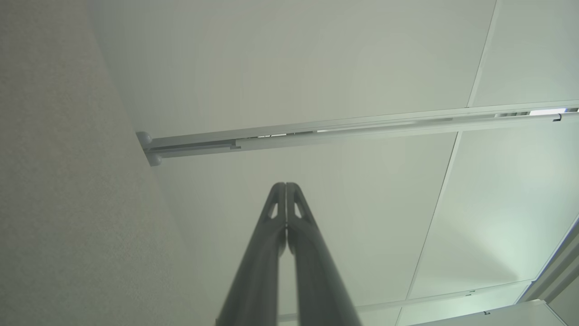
From the camera, how far is the surface at (285, 90)?
A) 1100 mm
B) 649 mm
B
What's the as-the-crow-flies distance from the surface at (355, 57) to the surface at (493, 58)?
A) 151 mm
B) 258 mm
C) 440 mm
D) 89 mm
C
What's the z-distance of the surface at (493, 58) from the camera?
A) 648 mm
B) 3060 mm
C) 298 mm
D) 1408 mm
A
